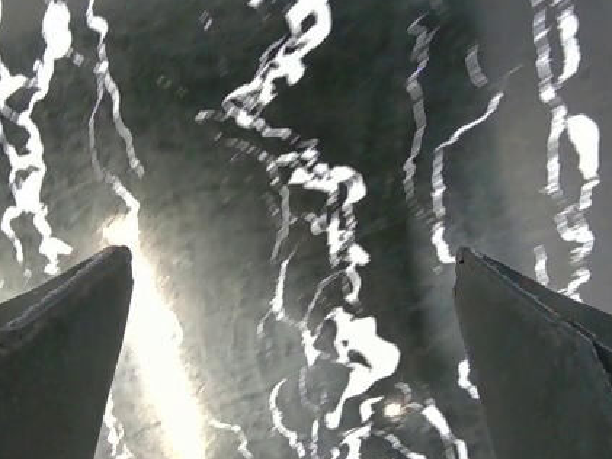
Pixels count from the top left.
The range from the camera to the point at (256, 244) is 251 mm.
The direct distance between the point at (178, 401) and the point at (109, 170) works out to 112 mm.
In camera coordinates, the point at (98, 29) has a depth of 230 mm.
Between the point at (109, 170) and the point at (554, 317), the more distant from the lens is the point at (109, 170).
